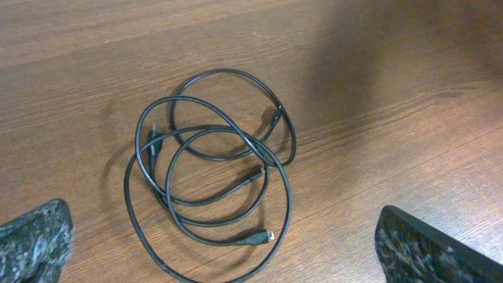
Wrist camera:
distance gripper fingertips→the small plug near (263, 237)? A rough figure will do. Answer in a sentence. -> The gap from the gripper tips to the small plug near (263, 237) is around 31 centimeters.
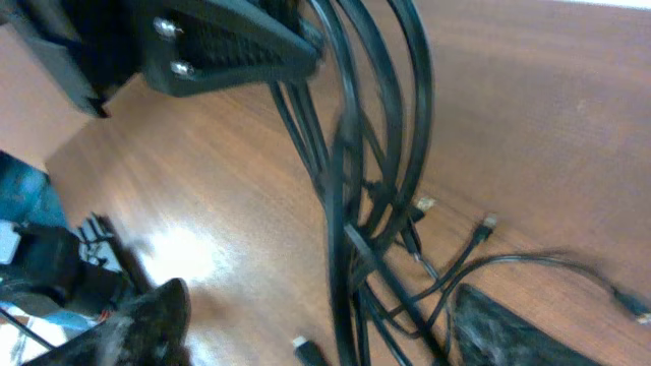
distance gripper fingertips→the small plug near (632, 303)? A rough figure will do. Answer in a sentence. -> The gap from the gripper tips to the small plug near (632, 303) is around 33 centimeters.
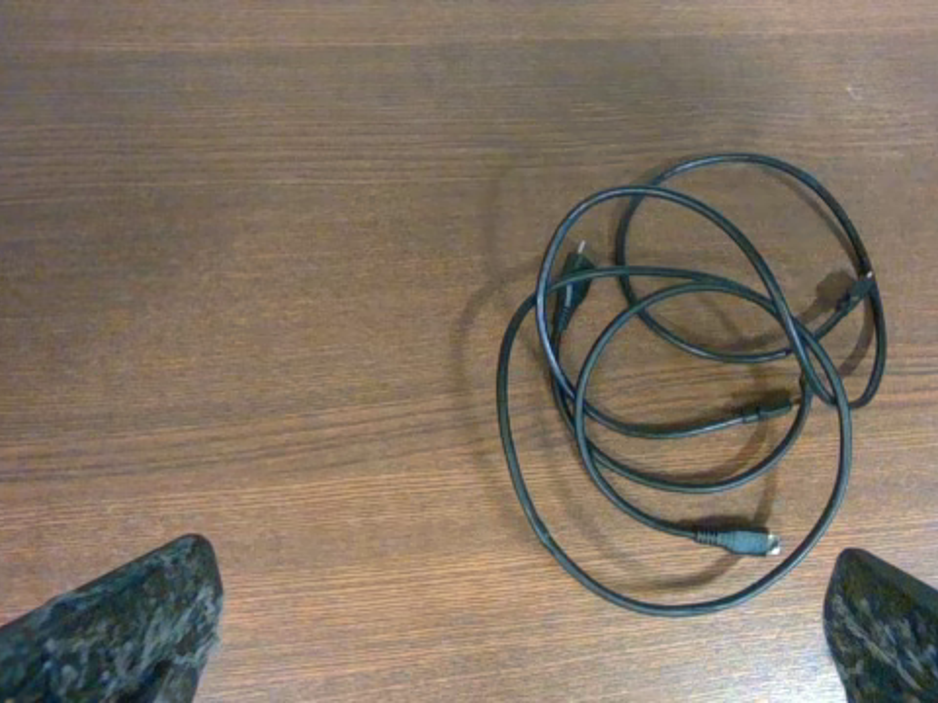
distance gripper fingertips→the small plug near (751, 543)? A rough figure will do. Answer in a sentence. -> The gap from the gripper tips to the small plug near (751, 543) is around 28 centimeters.
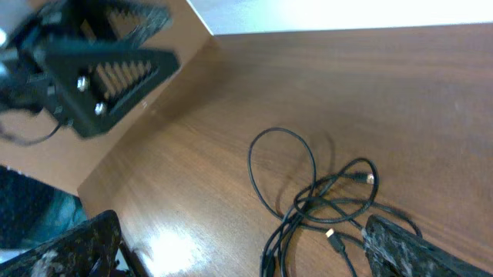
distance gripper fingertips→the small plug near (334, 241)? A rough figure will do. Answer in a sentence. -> The gap from the gripper tips to the small plug near (334, 241) is around 32 centimeters.
